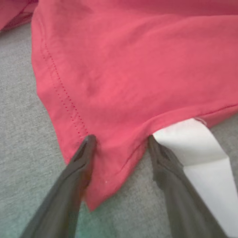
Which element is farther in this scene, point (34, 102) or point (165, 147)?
point (34, 102)

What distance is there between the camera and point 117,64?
0.124 meters

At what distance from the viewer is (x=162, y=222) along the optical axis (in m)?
0.080

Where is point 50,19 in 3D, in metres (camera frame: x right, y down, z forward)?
(-0.052, -0.076, 0.124)

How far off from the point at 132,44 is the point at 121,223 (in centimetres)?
12.5

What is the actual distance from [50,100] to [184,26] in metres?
0.121

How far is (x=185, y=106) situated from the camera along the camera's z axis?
4.15 inches

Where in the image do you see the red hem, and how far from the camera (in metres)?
[108, 172], 0.091 metres

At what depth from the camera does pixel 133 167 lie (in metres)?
0.093

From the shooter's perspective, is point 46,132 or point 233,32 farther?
point 233,32

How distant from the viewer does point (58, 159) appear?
0.097 metres

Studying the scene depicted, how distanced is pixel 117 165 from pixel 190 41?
0.367ft

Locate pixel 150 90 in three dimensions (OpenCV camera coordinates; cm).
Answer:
(2.1, -1.9, 11.0)

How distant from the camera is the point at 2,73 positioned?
137 mm

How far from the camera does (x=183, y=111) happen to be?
0.103 m

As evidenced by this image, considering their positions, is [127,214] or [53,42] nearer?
[127,214]

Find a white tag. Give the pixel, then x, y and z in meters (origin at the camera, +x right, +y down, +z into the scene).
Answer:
(201, 152), at (0.047, 0.019, 0.091)

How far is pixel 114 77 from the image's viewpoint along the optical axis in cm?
11.8
